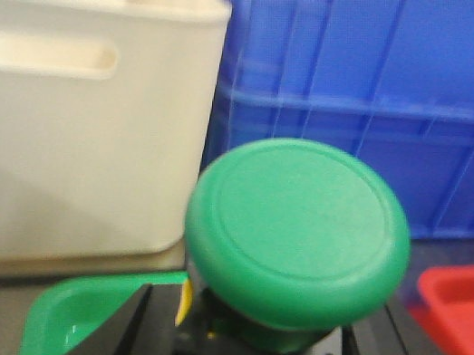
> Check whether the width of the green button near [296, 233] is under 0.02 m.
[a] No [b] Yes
a
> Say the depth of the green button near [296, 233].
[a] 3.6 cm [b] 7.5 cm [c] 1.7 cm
b
